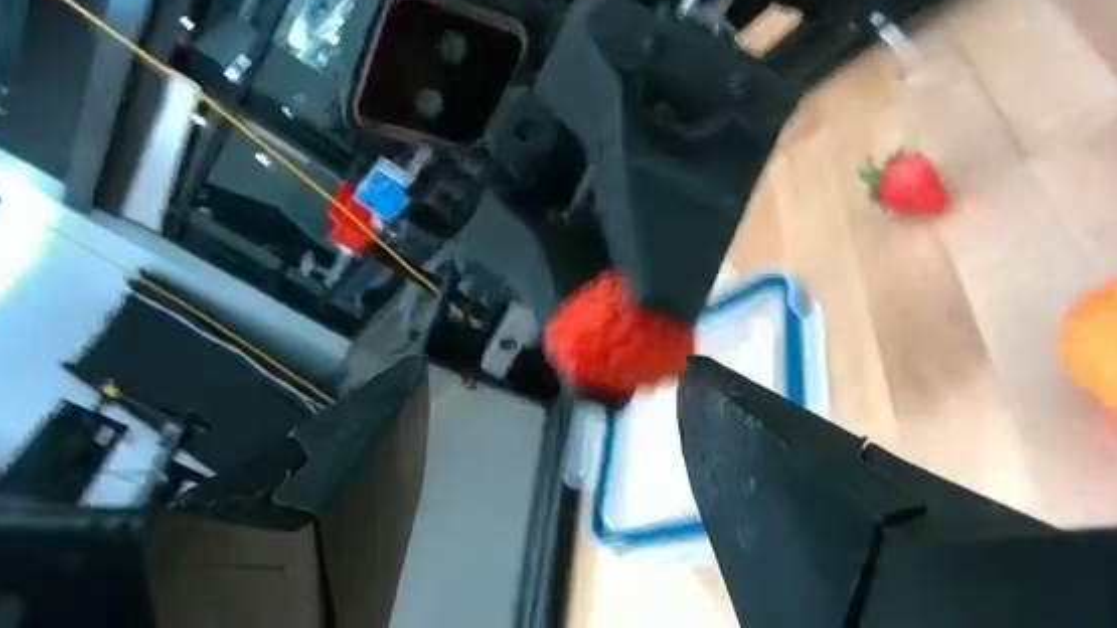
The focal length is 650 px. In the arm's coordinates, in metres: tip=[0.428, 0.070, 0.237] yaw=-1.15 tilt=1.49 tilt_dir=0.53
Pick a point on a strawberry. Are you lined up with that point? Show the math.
Strawberry: pixel (906, 188)
Going straight down, the gripper lands: below the image
Offset right in the image ≈ 0.088 m
Offset up in the image ≈ 0.254 m
Image right, in the arm's axes = (cos(yaw), sin(yaw)) = (cos(-1.15), sin(-1.15)) = (0.408, -0.913)
Image up, in the arm's axes = (-sin(yaw), cos(yaw)) = (0.913, 0.408)
Move = offset right * image right + offset up * image up = 0.088 * (0.408, -0.913) + 0.254 * (0.913, 0.408) = (0.268, 0.023) m
Target = tip + move = (0.428, 0.070) + (0.268, 0.023) = (0.696, 0.093) m
Length of the move = sqrt(0.268^2 + 0.023^2) = 0.269 m
Lined up (within 0.02 m)? 0.269 >= 0.02, so no
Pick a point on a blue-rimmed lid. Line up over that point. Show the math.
Blue-rimmed lid: pixel (763, 298)
Going straight down, the gripper lands: below the image
Offset right in the image ≈ -0.015 m
Offset up in the image ≈ 0.285 m
Image right, in the arm's axes = (cos(yaw), sin(yaw)) = (cos(-1.15), sin(-1.15)) = (0.408, -0.913)
Image up, in the arm's axes = (-sin(yaw), cos(yaw)) = (0.913, 0.408)
Move = offset right * image right + offset up * image up = -0.015 * (0.408, -0.913) + 0.285 * (0.913, 0.408) = (0.254, 0.130) m
Target = tip + move = (0.428, 0.070) + (0.254, 0.130) = (0.682, 0.200) m
Length of the move = sqrt(0.254^2 + 0.130^2) = 0.285 m
Lined up before the move (within 0.02 m)? 0.285 >= 0.02, so no
